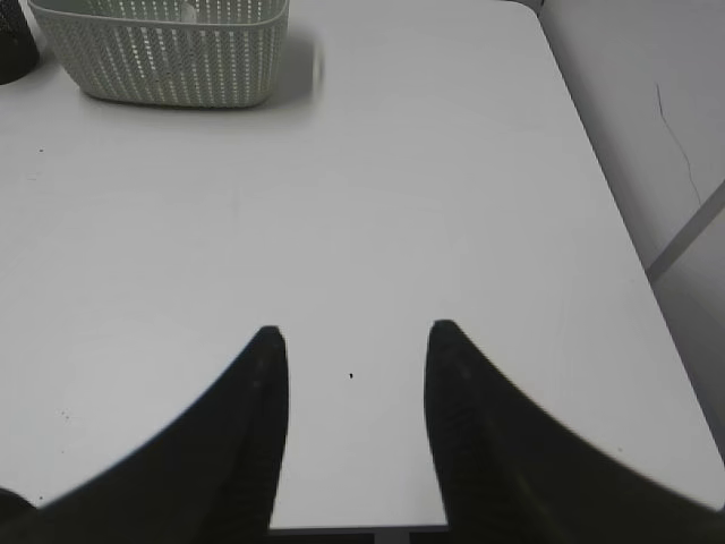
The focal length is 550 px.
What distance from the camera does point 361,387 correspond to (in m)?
0.35

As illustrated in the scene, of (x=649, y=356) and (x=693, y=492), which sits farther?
(x=649, y=356)

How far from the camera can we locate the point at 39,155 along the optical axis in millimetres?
453

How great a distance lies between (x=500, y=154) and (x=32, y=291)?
382 mm

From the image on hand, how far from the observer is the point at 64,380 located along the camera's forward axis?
0.34 meters

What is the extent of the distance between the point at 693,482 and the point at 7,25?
0.62 meters

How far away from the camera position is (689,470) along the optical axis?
336 mm

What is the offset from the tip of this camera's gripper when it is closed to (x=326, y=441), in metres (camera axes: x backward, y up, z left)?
(-0.208, -0.087, 0.021)

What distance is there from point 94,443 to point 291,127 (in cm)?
29.8

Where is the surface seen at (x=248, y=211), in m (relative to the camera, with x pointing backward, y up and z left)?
(-0.433, 0.031, 0.091)

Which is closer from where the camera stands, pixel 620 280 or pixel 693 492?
pixel 693 492

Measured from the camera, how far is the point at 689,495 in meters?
0.33

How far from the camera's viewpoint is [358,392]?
1.145ft

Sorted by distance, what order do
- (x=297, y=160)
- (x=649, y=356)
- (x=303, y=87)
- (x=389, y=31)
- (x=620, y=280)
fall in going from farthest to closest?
(x=389, y=31), (x=303, y=87), (x=297, y=160), (x=620, y=280), (x=649, y=356)

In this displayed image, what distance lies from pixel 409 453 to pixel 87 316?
22.5cm

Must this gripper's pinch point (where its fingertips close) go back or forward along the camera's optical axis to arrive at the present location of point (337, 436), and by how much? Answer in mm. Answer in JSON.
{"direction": "forward", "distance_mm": 210}

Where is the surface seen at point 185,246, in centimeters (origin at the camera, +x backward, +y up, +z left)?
(-40.8, 0.3, 13.2)

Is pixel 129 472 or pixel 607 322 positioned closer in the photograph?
pixel 129 472

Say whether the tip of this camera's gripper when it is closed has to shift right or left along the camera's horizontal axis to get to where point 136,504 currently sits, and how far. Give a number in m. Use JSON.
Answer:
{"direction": "left", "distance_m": 0.024}

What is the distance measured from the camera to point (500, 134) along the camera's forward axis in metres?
0.52

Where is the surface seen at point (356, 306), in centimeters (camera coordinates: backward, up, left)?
(-38.7, -3.9, 0.6)

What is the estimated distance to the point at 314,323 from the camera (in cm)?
37.6

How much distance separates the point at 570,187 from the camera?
479 mm

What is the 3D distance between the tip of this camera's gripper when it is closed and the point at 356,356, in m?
0.25

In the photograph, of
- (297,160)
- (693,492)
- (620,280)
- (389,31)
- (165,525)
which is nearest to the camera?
(165,525)

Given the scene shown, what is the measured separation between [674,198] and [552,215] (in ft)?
0.31

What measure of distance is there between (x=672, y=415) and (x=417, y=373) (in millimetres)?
164
